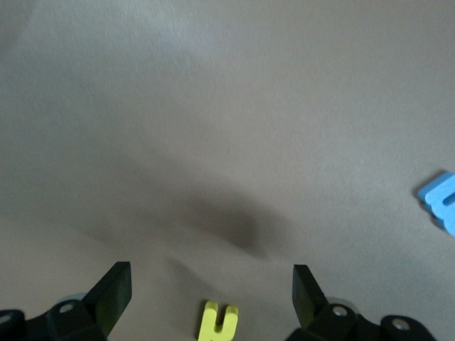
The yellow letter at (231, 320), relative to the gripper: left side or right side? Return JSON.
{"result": "right"}
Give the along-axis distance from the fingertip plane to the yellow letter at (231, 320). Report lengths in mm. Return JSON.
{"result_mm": 11}
